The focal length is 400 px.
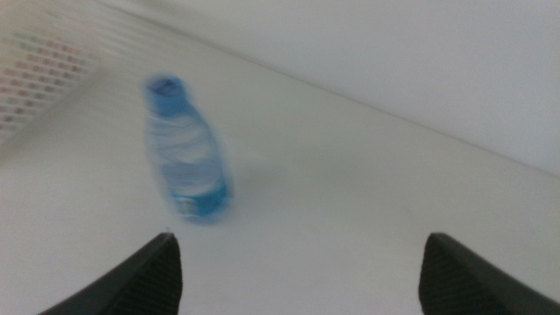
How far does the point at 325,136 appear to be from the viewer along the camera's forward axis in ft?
1.703

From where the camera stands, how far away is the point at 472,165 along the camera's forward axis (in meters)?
0.493

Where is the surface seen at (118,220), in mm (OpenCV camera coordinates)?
(-178, 70, 438)

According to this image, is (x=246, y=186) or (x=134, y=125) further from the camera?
(x=134, y=125)

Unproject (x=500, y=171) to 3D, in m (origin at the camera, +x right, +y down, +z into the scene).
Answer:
(0.270, 0.018, 0.488)

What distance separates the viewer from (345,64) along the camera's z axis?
0.548 metres

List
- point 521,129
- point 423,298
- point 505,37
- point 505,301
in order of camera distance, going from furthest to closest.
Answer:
1. point 521,129
2. point 505,37
3. point 423,298
4. point 505,301

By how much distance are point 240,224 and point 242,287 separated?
7.0cm

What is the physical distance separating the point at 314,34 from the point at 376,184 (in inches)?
8.72

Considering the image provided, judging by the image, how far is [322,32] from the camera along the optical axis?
0.533 m

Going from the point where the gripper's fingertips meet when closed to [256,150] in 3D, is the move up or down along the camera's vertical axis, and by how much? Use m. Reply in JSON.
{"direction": "up", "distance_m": 0.040}

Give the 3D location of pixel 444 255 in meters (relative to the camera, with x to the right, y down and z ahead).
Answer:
(0.042, 0.025, 0.102)

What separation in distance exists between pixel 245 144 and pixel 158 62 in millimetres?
215

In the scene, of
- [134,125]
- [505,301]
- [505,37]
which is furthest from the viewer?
[134,125]

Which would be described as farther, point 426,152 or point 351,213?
point 426,152

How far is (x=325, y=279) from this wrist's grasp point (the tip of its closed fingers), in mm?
302

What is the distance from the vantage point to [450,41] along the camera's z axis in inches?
17.61

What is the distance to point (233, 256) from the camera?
41.1 cm

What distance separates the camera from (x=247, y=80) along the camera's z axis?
585mm

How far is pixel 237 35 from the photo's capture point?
62.4 cm

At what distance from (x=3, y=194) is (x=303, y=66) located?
419 mm

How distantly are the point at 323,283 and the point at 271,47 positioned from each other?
36.0 cm

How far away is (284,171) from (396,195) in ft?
0.442

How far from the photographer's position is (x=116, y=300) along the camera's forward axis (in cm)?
7.9

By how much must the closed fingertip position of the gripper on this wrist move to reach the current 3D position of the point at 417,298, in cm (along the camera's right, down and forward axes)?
(12.8, 10.7, 27.0)

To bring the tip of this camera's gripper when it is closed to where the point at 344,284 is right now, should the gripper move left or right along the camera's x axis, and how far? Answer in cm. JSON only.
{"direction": "right", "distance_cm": 5.8}
